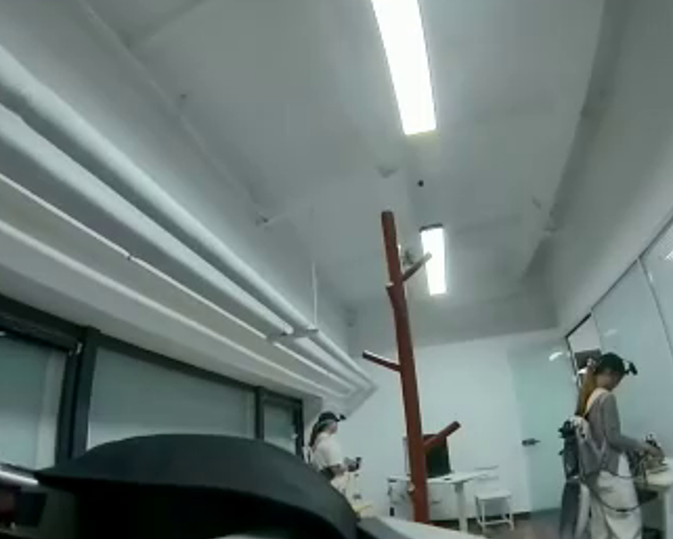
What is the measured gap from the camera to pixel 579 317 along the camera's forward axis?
3413 millimetres

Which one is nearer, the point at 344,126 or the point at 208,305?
the point at 208,305

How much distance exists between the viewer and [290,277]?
348.4cm

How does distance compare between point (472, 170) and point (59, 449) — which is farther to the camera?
point (472, 170)

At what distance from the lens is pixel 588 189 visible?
9.830ft

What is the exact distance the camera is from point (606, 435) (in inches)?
52.91

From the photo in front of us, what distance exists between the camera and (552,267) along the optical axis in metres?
4.18

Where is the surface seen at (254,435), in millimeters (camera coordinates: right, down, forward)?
(-795, 1522, 2643)

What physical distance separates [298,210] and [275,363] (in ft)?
4.71

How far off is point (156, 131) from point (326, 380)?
3069 millimetres

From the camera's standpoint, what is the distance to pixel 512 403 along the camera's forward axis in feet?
12.22

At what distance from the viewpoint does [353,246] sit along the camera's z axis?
151.12 inches

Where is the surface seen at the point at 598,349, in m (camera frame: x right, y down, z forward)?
(3.177, 0.766, 3.094)

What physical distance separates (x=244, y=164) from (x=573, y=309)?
418.9cm

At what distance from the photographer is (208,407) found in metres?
2.24

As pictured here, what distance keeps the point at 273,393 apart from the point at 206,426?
109.1cm

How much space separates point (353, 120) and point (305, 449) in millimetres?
3415

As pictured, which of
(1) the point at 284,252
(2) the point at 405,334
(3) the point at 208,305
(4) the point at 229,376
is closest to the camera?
(2) the point at 405,334

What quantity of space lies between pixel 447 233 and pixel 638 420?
2890mm

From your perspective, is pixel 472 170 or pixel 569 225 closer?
pixel 472 170

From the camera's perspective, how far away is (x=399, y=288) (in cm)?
74.3

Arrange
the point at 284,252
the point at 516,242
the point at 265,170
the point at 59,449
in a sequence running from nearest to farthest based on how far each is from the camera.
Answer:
the point at 59,449
the point at 265,170
the point at 284,252
the point at 516,242

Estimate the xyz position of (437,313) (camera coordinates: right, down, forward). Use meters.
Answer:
(1.582, 0.647, 4.831)
